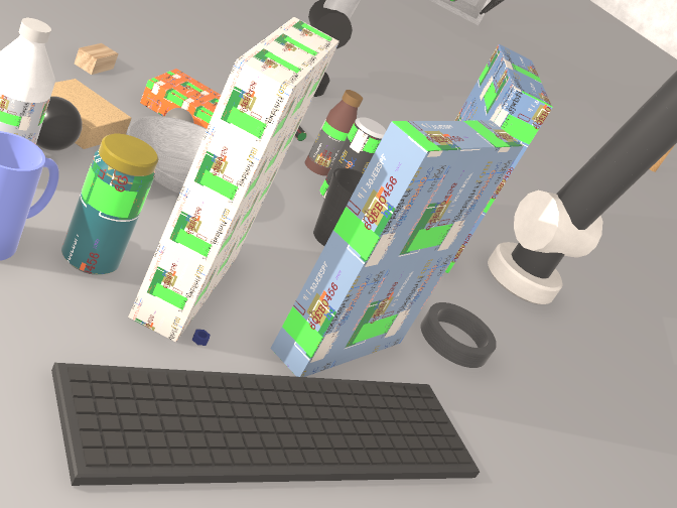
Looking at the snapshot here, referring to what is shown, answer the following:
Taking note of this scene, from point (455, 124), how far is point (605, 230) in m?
0.975

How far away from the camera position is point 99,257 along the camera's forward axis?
0.918 m

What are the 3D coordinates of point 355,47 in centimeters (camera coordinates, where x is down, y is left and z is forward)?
(-47.8, -3.9, 202.0)

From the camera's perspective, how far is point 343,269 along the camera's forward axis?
0.886 metres

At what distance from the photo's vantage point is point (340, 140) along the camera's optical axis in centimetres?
135.4

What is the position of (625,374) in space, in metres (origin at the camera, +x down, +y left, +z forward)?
(0.181, -0.430, 1.294)

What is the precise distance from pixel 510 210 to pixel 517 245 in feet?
0.894

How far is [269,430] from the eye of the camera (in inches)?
32.89

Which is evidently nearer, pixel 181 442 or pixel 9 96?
pixel 181 442

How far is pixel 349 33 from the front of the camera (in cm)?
158.8

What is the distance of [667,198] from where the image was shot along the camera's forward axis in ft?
7.132

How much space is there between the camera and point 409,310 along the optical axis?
103.9 centimetres

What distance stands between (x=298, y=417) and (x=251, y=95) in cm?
32.1

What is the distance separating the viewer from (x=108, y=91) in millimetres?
1296

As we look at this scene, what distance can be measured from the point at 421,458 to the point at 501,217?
2.501ft

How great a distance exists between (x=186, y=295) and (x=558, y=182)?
1205 mm

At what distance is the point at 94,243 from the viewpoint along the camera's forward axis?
35.73 inches

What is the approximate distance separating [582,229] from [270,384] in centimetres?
62.5

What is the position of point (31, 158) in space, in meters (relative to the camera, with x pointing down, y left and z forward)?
(-0.096, 0.308, 0.883)
